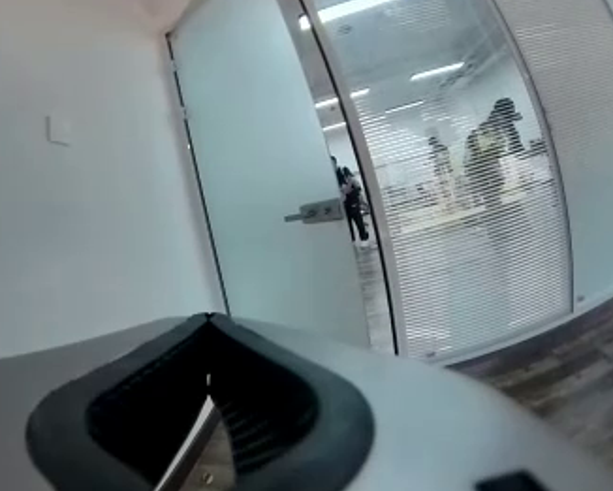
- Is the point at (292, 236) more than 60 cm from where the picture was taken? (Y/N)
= Y
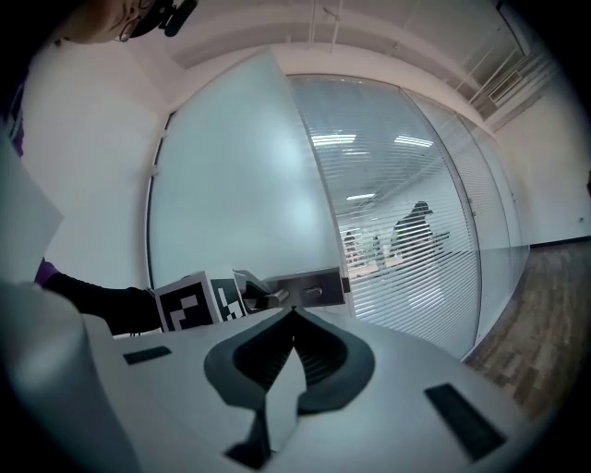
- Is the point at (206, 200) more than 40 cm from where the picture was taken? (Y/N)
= Y
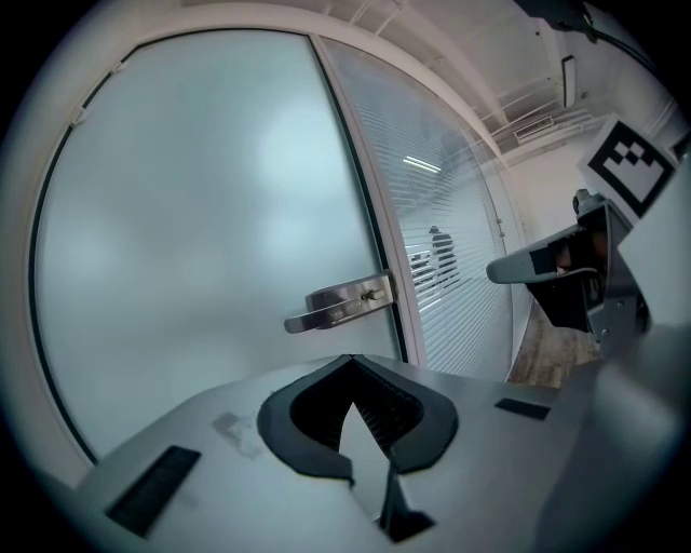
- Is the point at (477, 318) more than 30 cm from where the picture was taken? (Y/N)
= Y
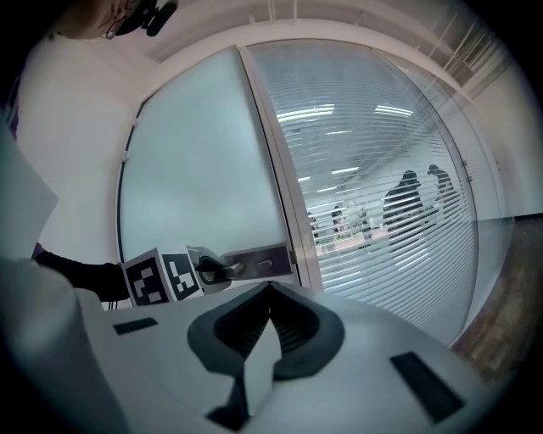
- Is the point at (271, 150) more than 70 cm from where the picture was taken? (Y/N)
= N
